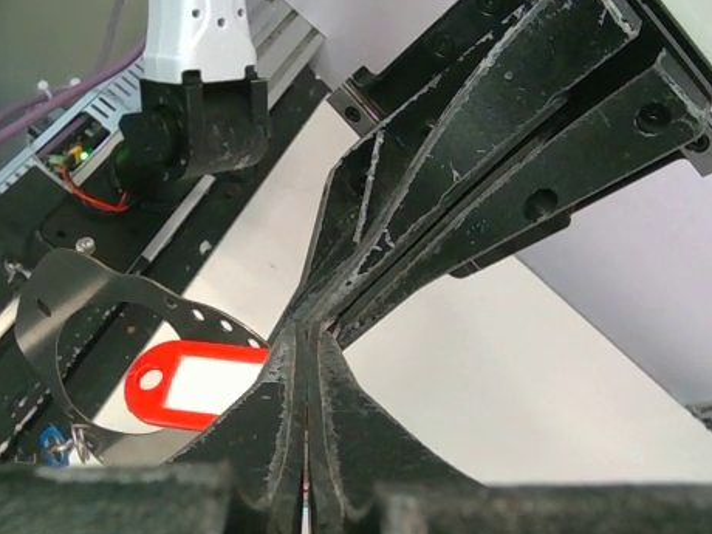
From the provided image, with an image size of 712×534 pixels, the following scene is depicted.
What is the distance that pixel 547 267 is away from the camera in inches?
34.86

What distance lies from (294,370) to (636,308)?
848 millimetres

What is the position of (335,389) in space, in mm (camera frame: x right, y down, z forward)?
(-4, 20, 108)

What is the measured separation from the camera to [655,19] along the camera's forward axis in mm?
161

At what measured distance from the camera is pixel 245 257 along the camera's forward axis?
0.59m

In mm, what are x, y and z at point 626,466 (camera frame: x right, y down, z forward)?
(303, 225, 769)

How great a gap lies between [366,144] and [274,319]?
379 millimetres

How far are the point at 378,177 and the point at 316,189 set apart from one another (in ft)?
1.55

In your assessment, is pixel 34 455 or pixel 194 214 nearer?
pixel 34 455

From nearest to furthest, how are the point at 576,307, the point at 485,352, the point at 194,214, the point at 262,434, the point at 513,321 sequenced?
the point at 262,434 → the point at 194,214 → the point at 485,352 → the point at 513,321 → the point at 576,307

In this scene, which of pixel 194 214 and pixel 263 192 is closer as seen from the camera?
pixel 194 214

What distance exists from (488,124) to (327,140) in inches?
21.48

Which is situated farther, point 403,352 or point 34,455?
point 403,352

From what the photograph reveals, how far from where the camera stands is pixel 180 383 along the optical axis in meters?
0.15

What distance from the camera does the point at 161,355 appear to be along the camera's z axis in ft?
0.52

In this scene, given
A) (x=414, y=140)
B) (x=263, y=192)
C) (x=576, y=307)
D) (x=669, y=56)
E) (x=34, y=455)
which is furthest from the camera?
(x=576, y=307)

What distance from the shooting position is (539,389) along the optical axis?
2.416 ft

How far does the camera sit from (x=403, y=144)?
204mm

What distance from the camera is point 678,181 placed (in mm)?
734

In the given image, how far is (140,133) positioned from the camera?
1.476 ft

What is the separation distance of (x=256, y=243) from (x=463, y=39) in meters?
0.43

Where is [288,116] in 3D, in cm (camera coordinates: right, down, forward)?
(-7.1, -15.5, 68.8)
